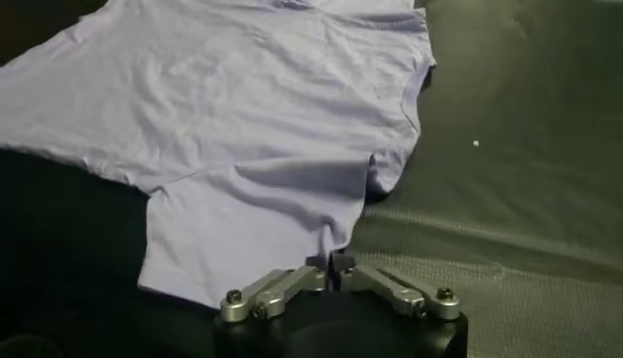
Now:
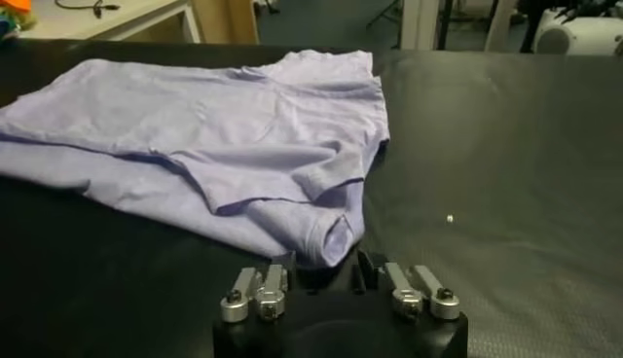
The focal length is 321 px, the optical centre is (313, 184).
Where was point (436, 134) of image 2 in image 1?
[477, 65]
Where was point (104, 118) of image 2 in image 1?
[163, 41]
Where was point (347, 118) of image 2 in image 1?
[395, 47]
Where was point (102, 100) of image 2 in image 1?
[157, 24]
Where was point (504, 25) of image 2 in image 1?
out of view
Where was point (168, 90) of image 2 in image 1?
[219, 17]
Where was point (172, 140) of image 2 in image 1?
[234, 62]
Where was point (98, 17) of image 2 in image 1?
out of view
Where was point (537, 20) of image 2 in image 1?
out of view
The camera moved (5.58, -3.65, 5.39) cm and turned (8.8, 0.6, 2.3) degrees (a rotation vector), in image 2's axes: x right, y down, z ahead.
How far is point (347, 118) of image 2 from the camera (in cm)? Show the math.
Same point in image 1: (395, 47)
Lens distortion: small
Corrected for the turn = (395, 47) rotated by (-8.8, -0.6, -2.3) degrees = (383, 99)
Parallax in x = 383 - 347 = 36 px
Pixels from centre = 383 - 313 = 70 px
Depth = (focal length * move right - pixels from centre * move ahead) / parallax = (321 * 5.58 - 70 * 5.39) / 36 = (1791.18 - 377.3) / 36 = 1413.88 / 36 = 39.3 cm
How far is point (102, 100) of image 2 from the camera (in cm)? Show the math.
Same point in image 1: (157, 24)
Lens distortion: small
Corrected for the turn = (157, 24) rotated by (-8.8, -0.6, -2.3) degrees = (157, 87)
Parallax in x = 157 - 102 = 55 px
Pixels from centre = 157 - 313 = -156 px
Depth = (focal length * move right - pixels from centre * move ahead) / parallax = (321 * 5.58 - (-156) * 5.39) / 55 = (1791.18 - (-840.84)) / 55 = 2632.02 / 55 = 47.9 cm
